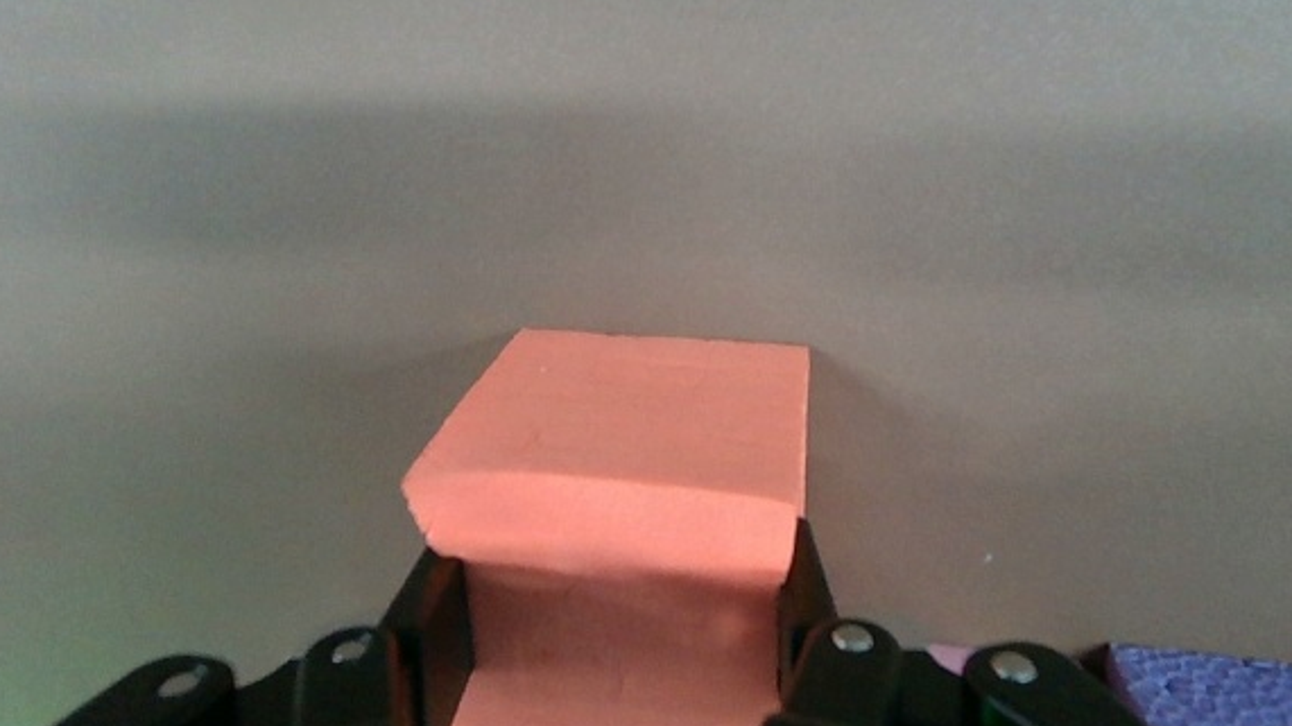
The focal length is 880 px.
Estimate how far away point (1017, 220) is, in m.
0.17
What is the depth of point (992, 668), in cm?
10.6
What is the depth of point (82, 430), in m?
0.21
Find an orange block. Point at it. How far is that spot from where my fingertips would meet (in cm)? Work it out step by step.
Where the fingertips would meet: pixel (624, 555), depth ≈ 16.4 cm
Orange block: pixel (609, 482), depth ≈ 12.8 cm
Forward = object depth - fingertip depth = 12.8 - 16.4 = -3.6 cm
Right of the fingertips ≈ 0.0 cm
Down from the fingertips ≈ -2.4 cm
Distance = sqrt(forward^2 + right^2 + down^2) = sqrt((-3.6)^2 + 0.0^2 + (-2.4)^2) = 4.3 cm
